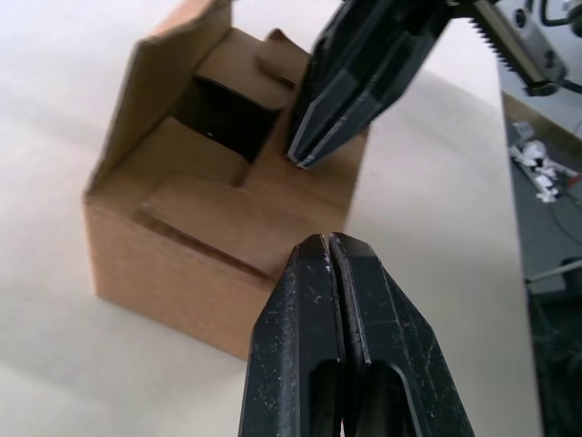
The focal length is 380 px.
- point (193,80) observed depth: 5 inches
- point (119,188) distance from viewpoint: 4 inches
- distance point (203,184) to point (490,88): 14 inches
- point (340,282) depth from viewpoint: 3 inches
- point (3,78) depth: 7 inches
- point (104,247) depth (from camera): 4 inches
